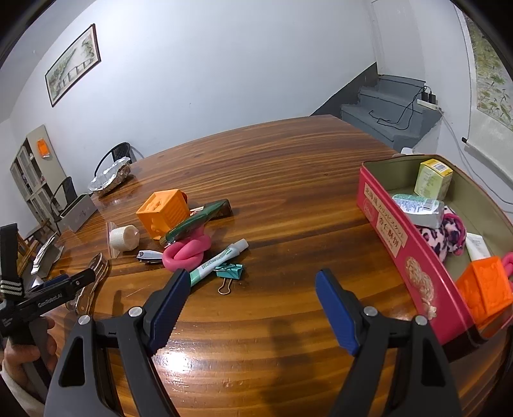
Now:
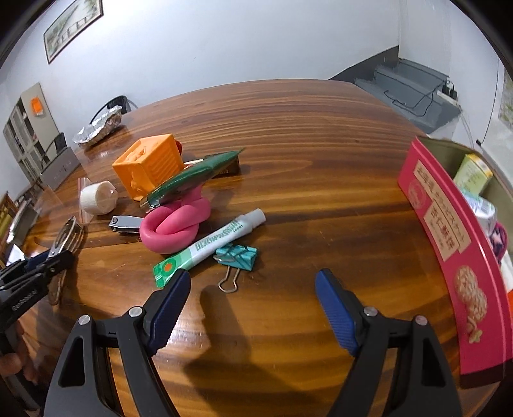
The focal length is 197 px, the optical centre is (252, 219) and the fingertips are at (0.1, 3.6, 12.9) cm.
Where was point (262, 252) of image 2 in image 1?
[247, 267]
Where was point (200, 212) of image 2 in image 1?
[204, 244]
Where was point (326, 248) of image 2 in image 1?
[292, 260]
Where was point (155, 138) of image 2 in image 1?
[167, 192]
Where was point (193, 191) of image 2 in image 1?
[198, 230]
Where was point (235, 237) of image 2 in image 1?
[227, 258]
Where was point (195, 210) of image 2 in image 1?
[200, 243]
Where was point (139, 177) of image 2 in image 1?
[158, 222]
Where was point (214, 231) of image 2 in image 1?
[214, 256]
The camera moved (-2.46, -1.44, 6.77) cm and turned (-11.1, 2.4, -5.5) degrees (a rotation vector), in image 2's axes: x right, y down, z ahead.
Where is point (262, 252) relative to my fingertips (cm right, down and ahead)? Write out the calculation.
In image 1: (247, 267)
Lens distortion: small
With the camera's turn undone = (247, 267) rotated by (11.1, -2.4, 5.5) degrees = (236, 227)
Disparity in x = 236 − 262 = -26 px
Pixels from centre = 236 − 252 = -16 px
Depth = (focal length × move right − pixels from centre × move ahead) ÷ disparity = (197 × (-2.46) − (-16) × 6.77) ÷ (-26) = (-484.62 − (-108.32)) ÷ (-26) = -376.3 ÷ (-26) = 14.5 cm
Right of the camera = (x − centre x) × depth ÷ focal length = (262 − 252) × 14.5 ÷ 197 = 0.7 cm
Down from the camera = (y − centre y) × depth ÷ focal length = (252 − 219) × 14.5 ÷ 197 = 2.4 cm
Offset = (right, down, depth) − fingertips = (0.7, 2.4, 14.5) − (0.1, 3.6, 12.9) = (0.6, -1.2, 1.6) cm
If I closed now, would that point be between the fingertips? no
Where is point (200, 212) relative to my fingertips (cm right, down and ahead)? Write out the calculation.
In image 1: (204, 244)
Lens distortion: small
With the camera's turn undone = (204, 244) rotated by (11.1, -2.4, 5.5) degrees = (195, 201)
Disparity in y = 201 − 212 = -11 px
Pixels from centre = 201 − 219 = -18 px
Depth = (focal length × move down − pixels from centre × move ahead) ÷ disparity = (197 × (-1.44) − (-18) × 6.77) ÷ (-11) = (-283.68 − (-121.86)) ÷ (-11) = -161.82 ÷ (-11) = 14.7 cm
Right of the camera = (x − centre x) × depth ÷ focal length = (200 − 252) × 14.7 ÷ 197 = -3.9 cm
Down from the camera = (y − centre y) × depth ÷ focal length = (212 − 219) × 14.7 ÷ 197 = -0.5 cm
Offset = (right, down, depth) − fingertips = (-3.9, -0.5, 14.7) − (0.1, 3.6, 12.9) = (-4.0, -4.1, 1.8) cm
If I closed now, would that point be between the fingertips? no
